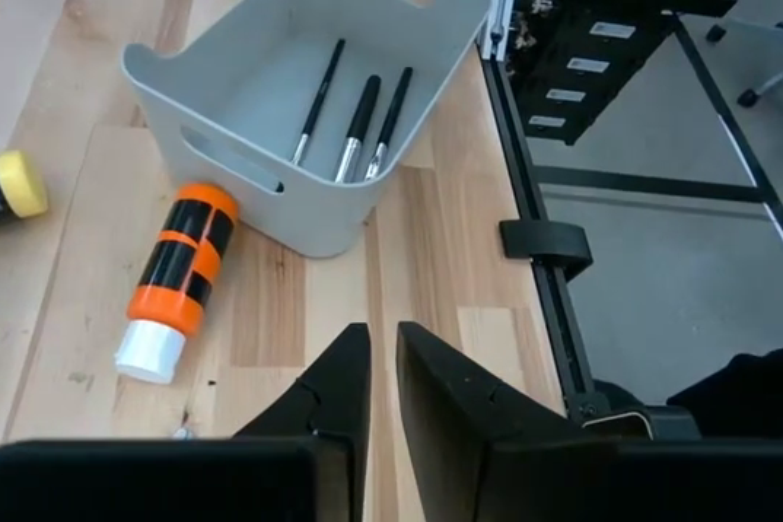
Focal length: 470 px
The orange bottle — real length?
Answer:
Roughly 100mm.
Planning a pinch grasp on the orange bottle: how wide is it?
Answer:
Roughly 32mm.
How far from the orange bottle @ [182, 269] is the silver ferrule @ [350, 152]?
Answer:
Roughly 134mm.
